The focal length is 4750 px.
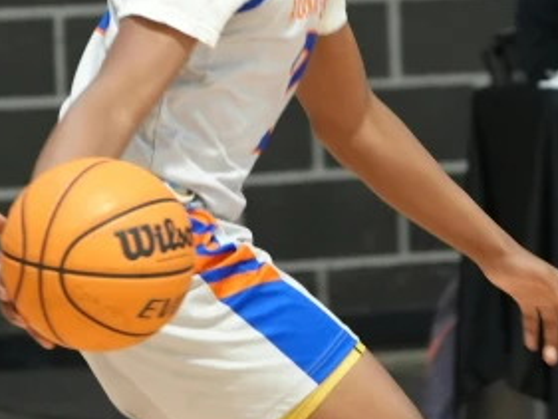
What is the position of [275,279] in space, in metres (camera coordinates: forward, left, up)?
(6.48, 0.01, -0.09)

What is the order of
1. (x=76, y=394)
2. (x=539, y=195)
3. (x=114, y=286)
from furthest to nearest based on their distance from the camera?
(x=76, y=394) → (x=539, y=195) → (x=114, y=286)

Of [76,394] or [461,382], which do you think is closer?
[461,382]

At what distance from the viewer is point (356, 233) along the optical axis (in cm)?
1660

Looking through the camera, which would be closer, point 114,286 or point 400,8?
point 114,286

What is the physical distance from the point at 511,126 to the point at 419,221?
431 cm

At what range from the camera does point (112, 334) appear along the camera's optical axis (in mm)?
5722

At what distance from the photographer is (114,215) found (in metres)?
5.63

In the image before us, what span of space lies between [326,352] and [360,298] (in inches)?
404

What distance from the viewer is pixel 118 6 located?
616cm

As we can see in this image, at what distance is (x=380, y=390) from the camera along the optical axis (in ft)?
20.9

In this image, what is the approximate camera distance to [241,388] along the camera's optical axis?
20.6 feet

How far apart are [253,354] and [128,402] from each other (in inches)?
14.1

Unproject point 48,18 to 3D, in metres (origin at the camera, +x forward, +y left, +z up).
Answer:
(16.15, 0.78, 0.65)

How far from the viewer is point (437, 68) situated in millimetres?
16582

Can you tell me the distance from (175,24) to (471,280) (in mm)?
5695

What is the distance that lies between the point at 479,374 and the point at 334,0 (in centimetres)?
483

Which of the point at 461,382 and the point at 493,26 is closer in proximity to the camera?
the point at 461,382

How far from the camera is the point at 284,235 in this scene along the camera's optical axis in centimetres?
1645

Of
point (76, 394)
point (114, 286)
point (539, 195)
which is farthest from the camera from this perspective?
point (76, 394)

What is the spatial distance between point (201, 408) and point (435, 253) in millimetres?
10443

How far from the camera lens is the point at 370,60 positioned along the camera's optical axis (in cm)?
1642

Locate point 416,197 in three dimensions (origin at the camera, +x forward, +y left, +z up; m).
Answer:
(7.11, -0.21, 0.02)
